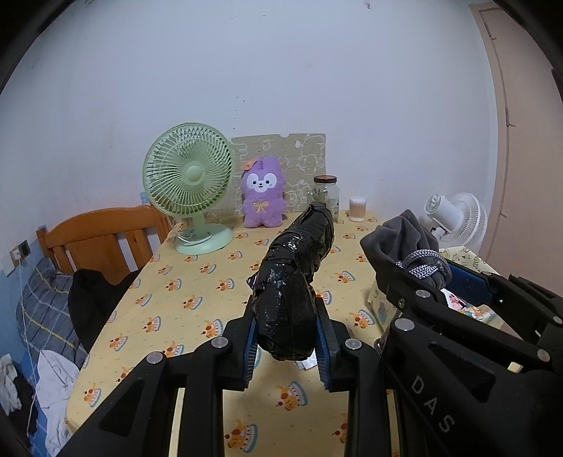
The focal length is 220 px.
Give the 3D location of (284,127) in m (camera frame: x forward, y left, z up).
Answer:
(0.637, -0.001, 0.390)

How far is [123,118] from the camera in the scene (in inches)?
20.55

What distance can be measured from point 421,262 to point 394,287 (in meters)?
0.028

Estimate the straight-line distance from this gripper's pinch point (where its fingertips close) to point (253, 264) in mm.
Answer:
354

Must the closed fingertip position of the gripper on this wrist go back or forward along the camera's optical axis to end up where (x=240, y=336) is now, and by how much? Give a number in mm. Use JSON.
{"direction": "back", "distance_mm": 50}

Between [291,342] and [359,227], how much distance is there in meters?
0.601

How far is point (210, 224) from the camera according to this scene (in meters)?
0.658

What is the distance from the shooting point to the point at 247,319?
0.090 metres

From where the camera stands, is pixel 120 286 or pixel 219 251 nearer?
pixel 219 251

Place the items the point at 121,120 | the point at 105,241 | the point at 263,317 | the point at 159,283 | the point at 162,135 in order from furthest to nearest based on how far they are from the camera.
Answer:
the point at 105,241
the point at 121,120
the point at 159,283
the point at 162,135
the point at 263,317

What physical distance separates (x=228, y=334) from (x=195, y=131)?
17.69 inches

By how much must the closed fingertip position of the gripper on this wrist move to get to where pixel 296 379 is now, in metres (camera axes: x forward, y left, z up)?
(0.102, -0.016, -0.130)

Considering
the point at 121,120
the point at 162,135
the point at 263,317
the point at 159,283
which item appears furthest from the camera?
the point at 121,120

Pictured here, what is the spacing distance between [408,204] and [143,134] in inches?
42.14

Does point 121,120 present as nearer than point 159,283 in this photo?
No

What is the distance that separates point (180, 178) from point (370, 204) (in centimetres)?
67.3

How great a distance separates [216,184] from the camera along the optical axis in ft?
1.572

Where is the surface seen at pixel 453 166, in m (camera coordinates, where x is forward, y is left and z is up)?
(0.729, -0.790, 0.374)

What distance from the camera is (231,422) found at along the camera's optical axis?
0.583ft

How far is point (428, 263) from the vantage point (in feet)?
0.342

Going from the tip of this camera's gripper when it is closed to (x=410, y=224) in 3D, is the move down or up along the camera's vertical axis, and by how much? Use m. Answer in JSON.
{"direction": "up", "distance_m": 0.047}

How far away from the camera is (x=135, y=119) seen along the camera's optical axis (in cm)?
53.6

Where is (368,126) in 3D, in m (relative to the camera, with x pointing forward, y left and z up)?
(0.650, -0.303, 0.431)

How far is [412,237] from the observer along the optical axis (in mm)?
110

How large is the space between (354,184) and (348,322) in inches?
22.80

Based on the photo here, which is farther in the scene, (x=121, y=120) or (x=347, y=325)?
(x=121, y=120)

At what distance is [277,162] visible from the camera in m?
0.658
